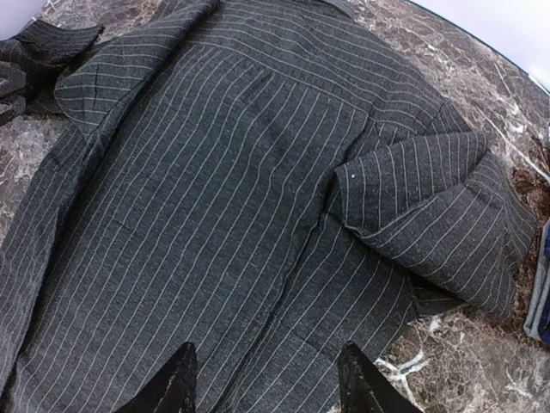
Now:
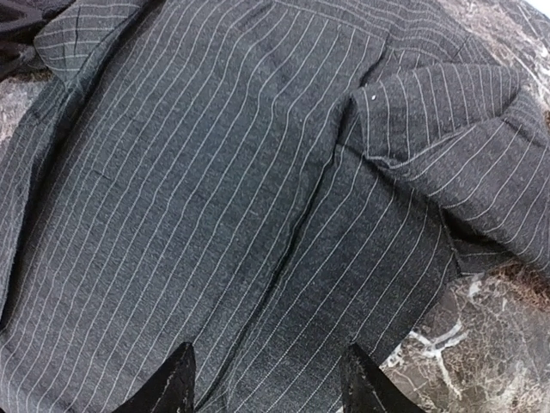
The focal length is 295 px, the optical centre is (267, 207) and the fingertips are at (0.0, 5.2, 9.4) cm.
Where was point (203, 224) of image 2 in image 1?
[212, 272]
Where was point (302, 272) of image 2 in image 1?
[292, 314]
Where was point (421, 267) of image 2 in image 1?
[385, 311]
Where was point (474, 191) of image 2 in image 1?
[429, 254]
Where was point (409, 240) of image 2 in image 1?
[376, 290]
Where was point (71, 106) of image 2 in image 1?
[93, 160]
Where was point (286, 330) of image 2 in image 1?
[279, 359]
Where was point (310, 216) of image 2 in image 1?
[299, 269]
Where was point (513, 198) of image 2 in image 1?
[464, 256]
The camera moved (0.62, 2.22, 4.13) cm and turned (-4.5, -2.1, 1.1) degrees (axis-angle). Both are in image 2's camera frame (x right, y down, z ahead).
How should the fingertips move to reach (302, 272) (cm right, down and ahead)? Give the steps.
In image 1: (292, 314)
Lens distortion: too large to triangulate
Estimated depth ≈ 16.2 cm
Right of the camera ≈ 2.0 cm
Down from the camera ≈ 3.7 cm
From the fingertips = (right, down, depth) - fingertips = (2.0, 3.7, 16.2) - (0.0, 5.2, 9.4) = (2.0, -1.5, 6.8) cm
Would closing now pinch that exact spot? no
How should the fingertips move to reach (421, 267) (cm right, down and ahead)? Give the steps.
In image 1: (385, 311)
Lens distortion: large, but it mostly cancels out here
With the camera's turn undone = (385, 311) rotated by (4.5, 2.1, -1.1) degrees = (396, 285)
Disparity in x = 396 - 421 = -25 px
Pixels from centre = 396 - 267 = 129 px
Depth = (focal length * move right - pixels from centre * move ahead) / disparity = (295 * 0.62 - 129 * 4.13) / (-25) = (182.9 - 532.77) / (-25) = -349.87 / (-25) = 14.0 cm
Right of the camera ≈ 8.2 cm
Down from the camera ≈ 3.2 cm
From the fingertips = (right, down, depth) - fingertips = (8.2, 3.2, 14.0) - (0.0, 5.2, 9.4) = (8.2, -2.0, 4.6) cm
Would closing now pinch that exact spot? no
